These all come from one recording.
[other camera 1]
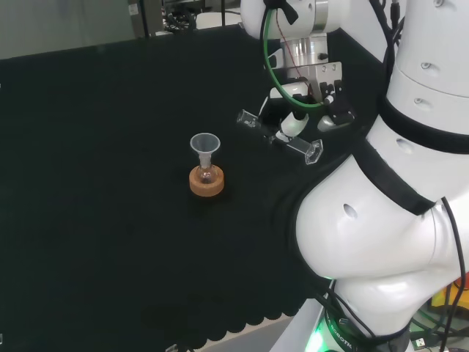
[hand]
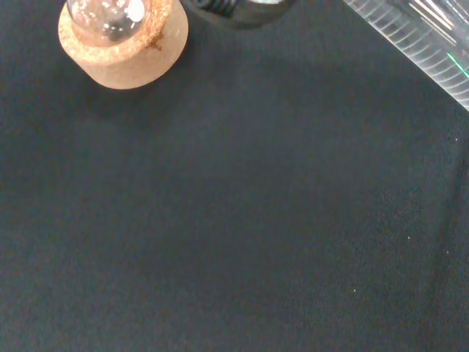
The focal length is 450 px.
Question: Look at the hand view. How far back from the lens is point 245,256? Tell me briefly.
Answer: 0.239 meters from the camera.

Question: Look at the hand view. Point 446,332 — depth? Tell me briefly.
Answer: About 0.205 meters from the camera.

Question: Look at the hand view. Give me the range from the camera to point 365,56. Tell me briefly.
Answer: Somewhere near 0.263 meters.

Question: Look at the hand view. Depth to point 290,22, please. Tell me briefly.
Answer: Depth: 0.284 meters.

